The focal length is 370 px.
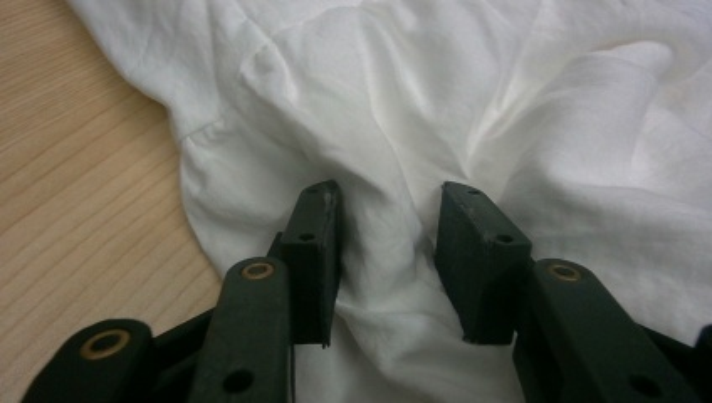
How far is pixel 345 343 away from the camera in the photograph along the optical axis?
0.100 metres

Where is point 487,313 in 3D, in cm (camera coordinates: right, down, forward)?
(2.8, 2.4, 7.9)

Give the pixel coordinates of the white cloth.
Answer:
(395, 168)

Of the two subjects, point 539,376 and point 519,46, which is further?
point 519,46

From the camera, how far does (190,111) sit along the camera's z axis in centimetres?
13.8

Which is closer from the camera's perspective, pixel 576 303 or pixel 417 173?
pixel 576 303

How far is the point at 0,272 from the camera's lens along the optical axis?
0.115 meters

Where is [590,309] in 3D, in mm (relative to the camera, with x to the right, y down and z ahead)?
(38, 18, 59)

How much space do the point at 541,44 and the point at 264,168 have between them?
14.1cm

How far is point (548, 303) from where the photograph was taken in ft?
0.201

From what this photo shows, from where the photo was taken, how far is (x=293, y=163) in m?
0.116

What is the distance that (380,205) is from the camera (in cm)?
9.9

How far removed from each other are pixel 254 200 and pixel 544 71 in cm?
14.4

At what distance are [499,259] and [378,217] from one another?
35 mm

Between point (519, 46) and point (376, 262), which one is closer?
point (376, 262)

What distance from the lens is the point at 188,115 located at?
13.8cm

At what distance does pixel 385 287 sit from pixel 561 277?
43 mm

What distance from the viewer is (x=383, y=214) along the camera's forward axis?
0.099 metres
